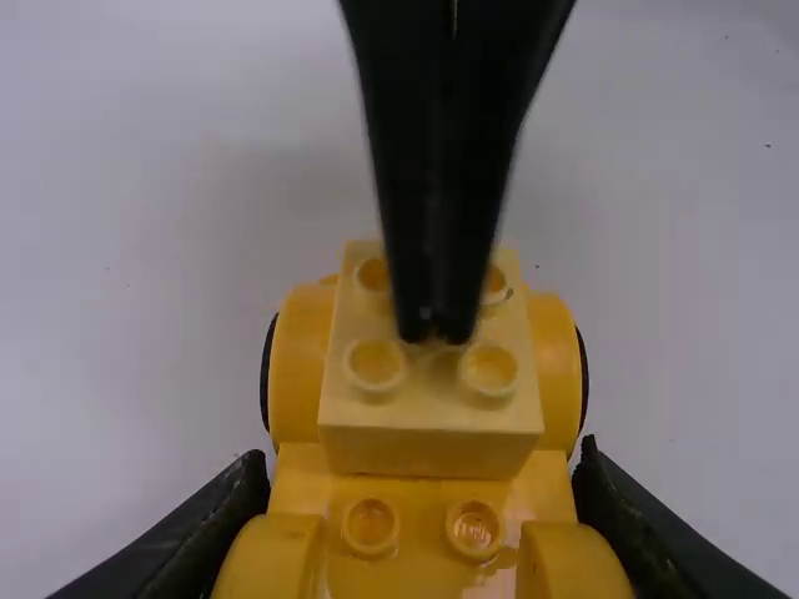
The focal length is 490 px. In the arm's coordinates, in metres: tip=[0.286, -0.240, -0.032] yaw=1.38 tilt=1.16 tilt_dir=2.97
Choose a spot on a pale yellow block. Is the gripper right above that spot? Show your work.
Pale yellow block: at (431, 437)
Where the gripper would land: (412, 481)
Gap right in the picture ≈ 0.004 m
Gap up in the picture ≈ -0.005 m (measured in the arm's xy plane; from this camera angle, the point appears above the landing spot)
Picture right, in the arm's axes = (cos(yaw), sin(yaw)) = (cos(1.38), sin(1.38)) = (0.190, 0.982)
Picture up, in the arm's axes = (-sin(yaw), cos(yaw)) = (-0.982, 0.190)
Move = gap right * picture right + gap up * picture up = 0.004 * (0.190, 0.982) + (-0.005) * (-0.982, 0.190) = (0.006, 0.003) m
Goal = tip + move = (0.286, -0.240) + (0.006, 0.003) = (0.292, -0.237) m
Distance to move = sqrt(0.006^2 + 0.003^2) = 0.007 m
Lined up (within 0.02 m)? 0.007 < 0.02, so yes
